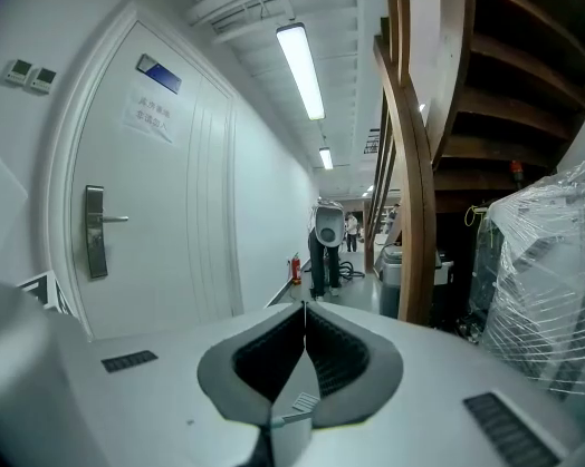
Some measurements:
Question: What distance is the spot at pixel (293, 175) from the camera at? Don't use digits.
Answer: three hundred twenty-three centimetres

Question: What distance is the spot at pixel (315, 94) from the camera at? Don't use digits.
Answer: one hundred fifty-seven centimetres

Question: What distance is the spot at pixel (245, 262) from the camera at? Don't use digits.
Answer: one hundred sixty-seven centimetres

Question: What distance is the spot at pixel (395, 251) from the camera at? Don't use digits.
Answer: one hundred forty-four centimetres

Question: What distance is the spot at pixel (343, 302) from the camera at? Don't use digits.
Answer: two hundred twenty-one centimetres

Question: What distance is the spot at pixel (331, 124) from the camera at? Don't use digits.
Answer: two hundred eighty-one centimetres

